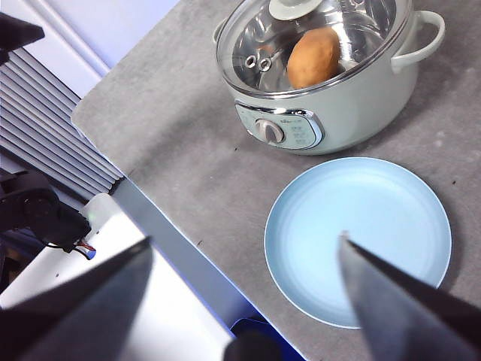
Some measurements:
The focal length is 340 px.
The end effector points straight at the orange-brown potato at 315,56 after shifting 0.088 m to the right and 0.062 m up.
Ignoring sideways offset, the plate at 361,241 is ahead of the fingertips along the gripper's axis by 0.224 m.
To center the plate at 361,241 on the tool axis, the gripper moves 0.133 m to the right and 0.135 m down.
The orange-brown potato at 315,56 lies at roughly 0.430 m from the camera.
